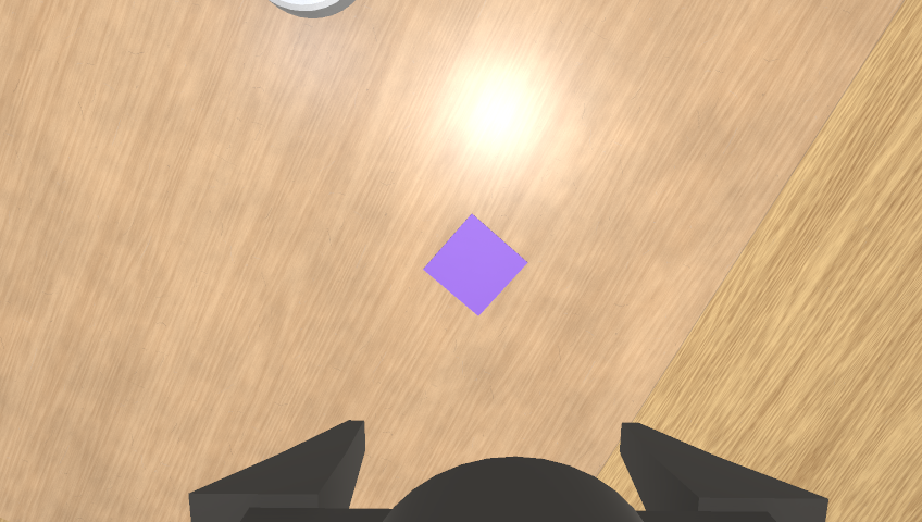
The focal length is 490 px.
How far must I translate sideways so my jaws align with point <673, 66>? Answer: right 0.138 meters
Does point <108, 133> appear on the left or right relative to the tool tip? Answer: left
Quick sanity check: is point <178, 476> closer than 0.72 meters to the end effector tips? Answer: yes
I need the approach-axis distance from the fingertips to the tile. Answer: approx. 0.225 meters
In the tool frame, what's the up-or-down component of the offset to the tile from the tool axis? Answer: up 0.013 meters
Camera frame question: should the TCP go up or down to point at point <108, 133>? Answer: up
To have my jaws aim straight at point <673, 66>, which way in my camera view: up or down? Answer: up
